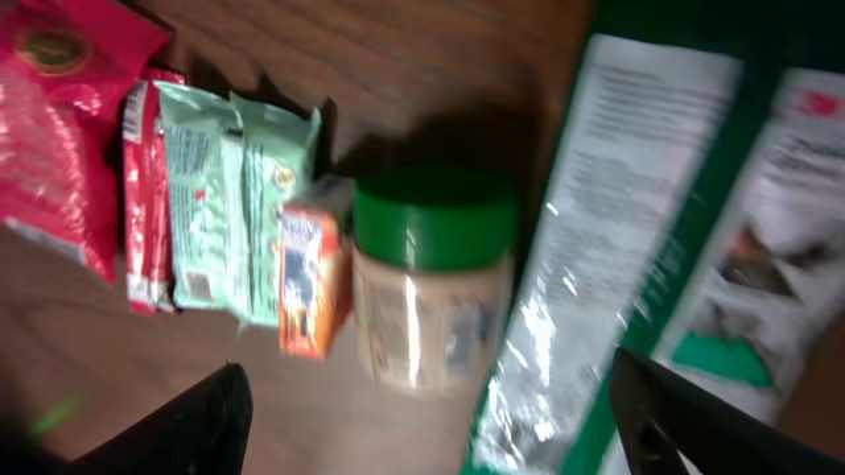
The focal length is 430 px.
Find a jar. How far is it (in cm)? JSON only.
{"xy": [436, 213], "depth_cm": 14.5}
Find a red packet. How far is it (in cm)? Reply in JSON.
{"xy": [145, 162], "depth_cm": 23.0}
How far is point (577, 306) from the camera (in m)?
0.20
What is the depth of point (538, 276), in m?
0.21
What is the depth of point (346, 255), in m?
0.19
